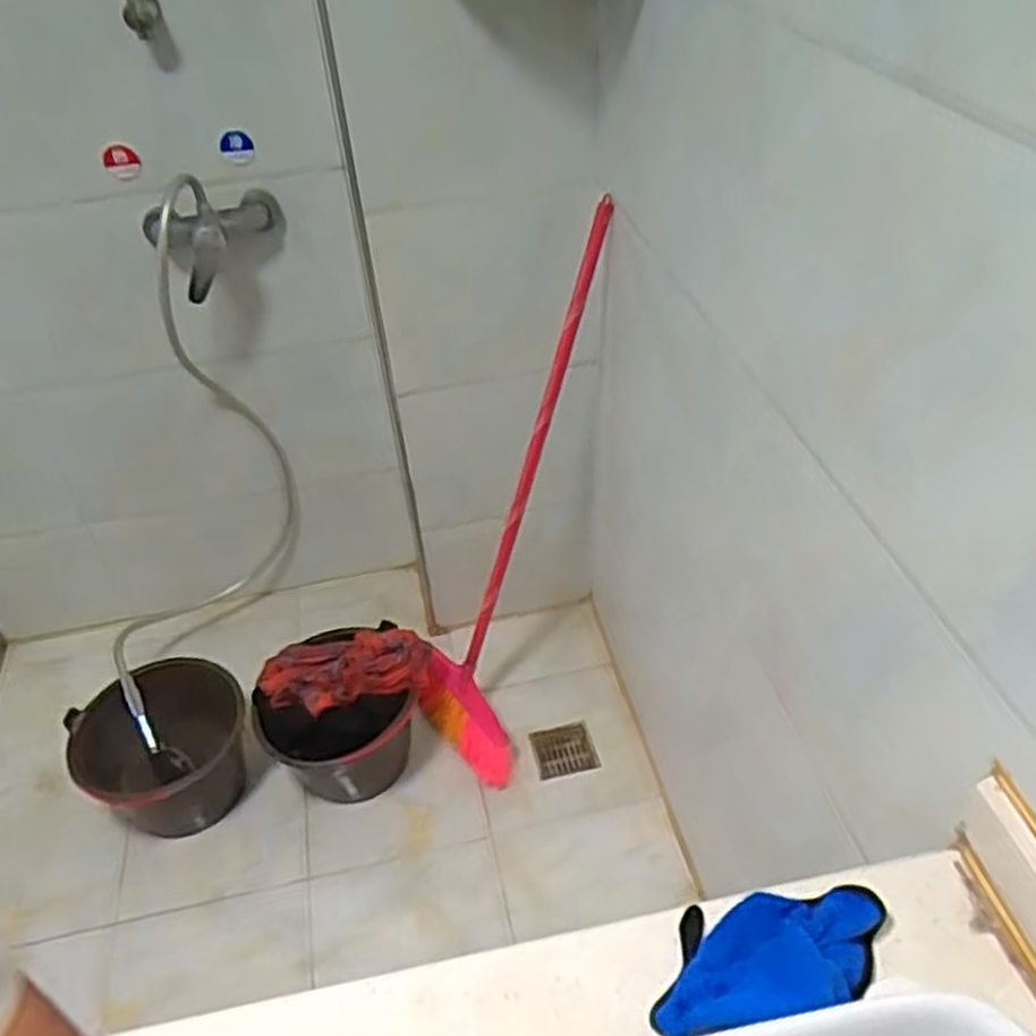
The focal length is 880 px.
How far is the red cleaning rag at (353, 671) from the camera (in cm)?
144.5
